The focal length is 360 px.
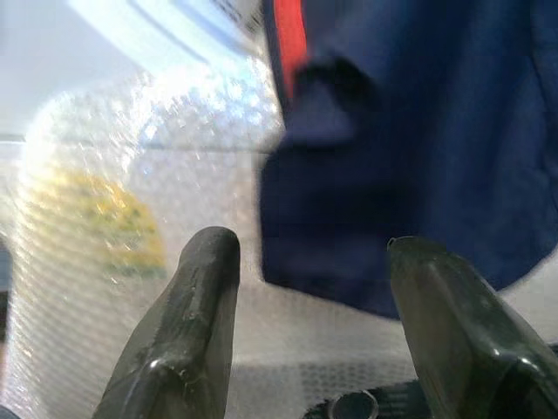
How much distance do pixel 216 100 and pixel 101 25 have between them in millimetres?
61

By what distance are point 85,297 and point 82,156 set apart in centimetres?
8.8

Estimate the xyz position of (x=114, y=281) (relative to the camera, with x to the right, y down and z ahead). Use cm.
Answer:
(-10.4, 4.5, 21.8)

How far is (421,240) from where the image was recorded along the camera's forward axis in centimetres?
9.1

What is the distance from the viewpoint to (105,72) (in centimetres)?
17.0

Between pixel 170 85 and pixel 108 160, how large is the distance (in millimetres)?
53

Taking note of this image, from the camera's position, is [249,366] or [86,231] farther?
[249,366]

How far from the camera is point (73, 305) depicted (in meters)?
0.215

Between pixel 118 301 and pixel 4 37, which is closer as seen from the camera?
pixel 4 37

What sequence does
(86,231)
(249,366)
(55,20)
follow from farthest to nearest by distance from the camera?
(249,366)
(86,231)
(55,20)

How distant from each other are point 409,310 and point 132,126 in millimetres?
157

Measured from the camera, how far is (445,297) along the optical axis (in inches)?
2.71

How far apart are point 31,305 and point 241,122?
17.5cm

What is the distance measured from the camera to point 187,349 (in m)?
0.056

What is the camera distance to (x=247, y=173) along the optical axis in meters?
0.194

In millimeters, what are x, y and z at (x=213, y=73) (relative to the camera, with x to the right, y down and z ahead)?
(-34, -66, 173)

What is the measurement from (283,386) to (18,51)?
298 mm

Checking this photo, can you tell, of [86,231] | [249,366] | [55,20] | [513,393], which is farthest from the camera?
[249,366]

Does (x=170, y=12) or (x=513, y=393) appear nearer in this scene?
(x=513, y=393)

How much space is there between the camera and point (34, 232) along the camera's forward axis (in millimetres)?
201

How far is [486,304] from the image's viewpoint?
0.064 metres

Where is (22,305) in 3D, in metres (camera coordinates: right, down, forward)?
(-0.163, 0.060, 0.221)

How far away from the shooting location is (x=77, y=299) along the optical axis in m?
0.215
